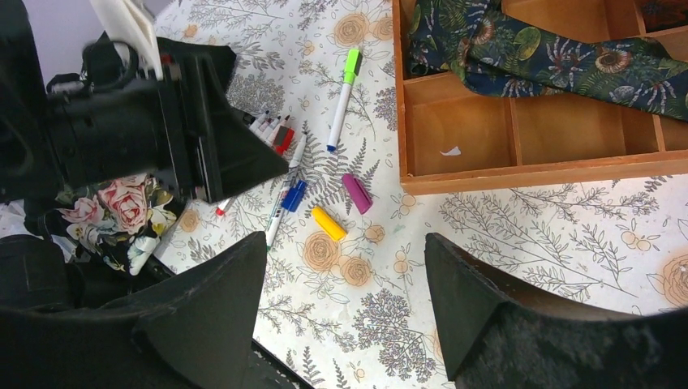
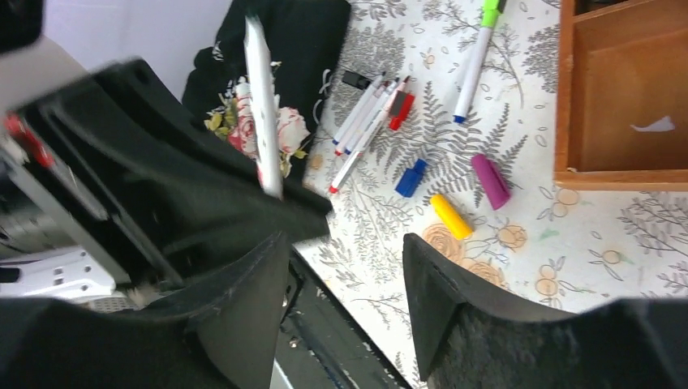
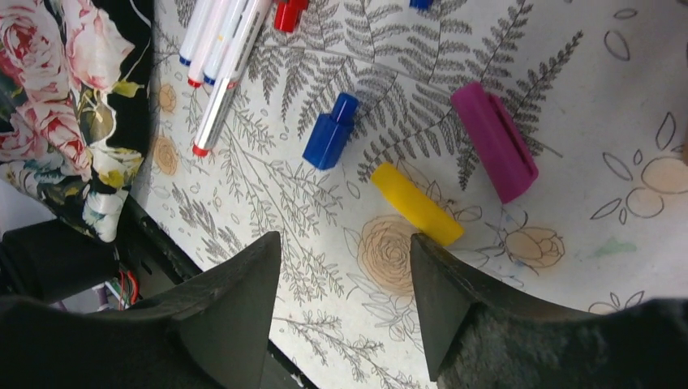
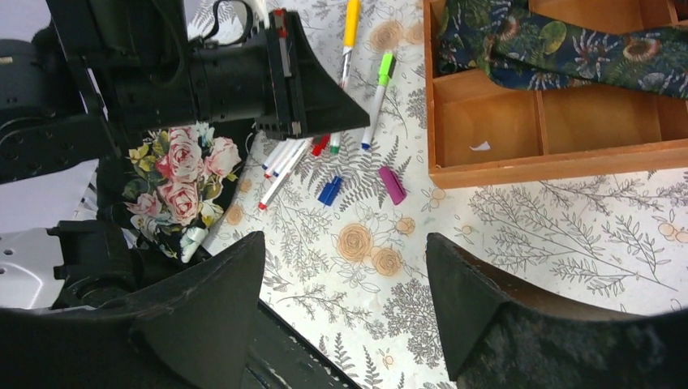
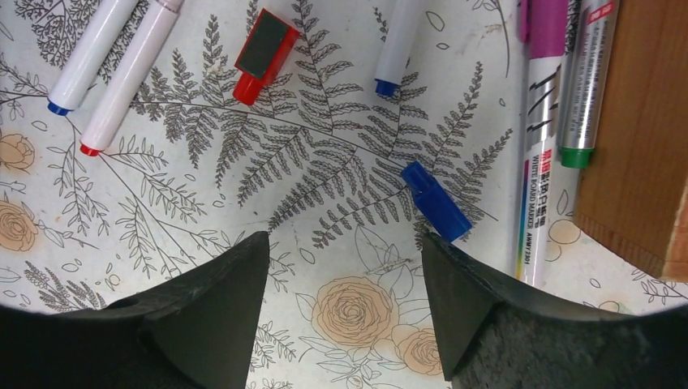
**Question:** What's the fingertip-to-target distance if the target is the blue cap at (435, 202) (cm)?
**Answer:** That's about 4.0 cm.

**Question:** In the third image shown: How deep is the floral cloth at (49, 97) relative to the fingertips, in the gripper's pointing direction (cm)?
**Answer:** About 11.3 cm.

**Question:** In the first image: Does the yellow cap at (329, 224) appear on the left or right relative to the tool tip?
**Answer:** Hmm, left.

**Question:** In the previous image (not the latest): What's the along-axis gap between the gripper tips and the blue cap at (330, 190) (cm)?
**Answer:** 16.6 cm along the approach axis.

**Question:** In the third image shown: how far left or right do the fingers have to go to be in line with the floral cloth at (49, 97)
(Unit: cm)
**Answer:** It comes to 19.4 cm left.

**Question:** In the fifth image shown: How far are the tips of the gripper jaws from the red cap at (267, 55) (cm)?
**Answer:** Looks like 7.8 cm.

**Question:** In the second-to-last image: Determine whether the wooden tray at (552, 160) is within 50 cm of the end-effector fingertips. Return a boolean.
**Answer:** true

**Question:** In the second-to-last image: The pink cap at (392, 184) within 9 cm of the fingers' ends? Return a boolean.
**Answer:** false

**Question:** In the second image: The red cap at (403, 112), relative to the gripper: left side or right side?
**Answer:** Looks like right.

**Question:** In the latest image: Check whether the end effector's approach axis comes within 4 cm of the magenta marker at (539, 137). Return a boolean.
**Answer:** false

